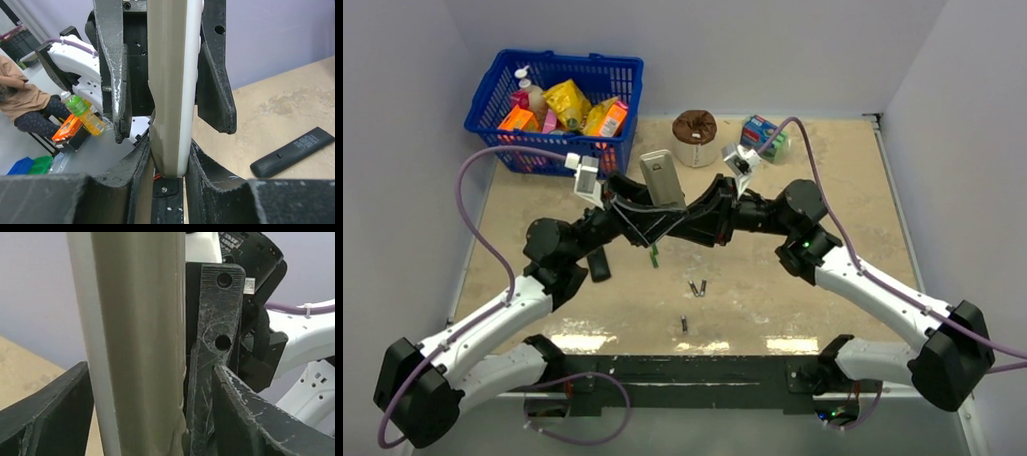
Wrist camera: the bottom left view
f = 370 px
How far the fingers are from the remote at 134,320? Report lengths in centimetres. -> Looks like 7.2 centimetres.
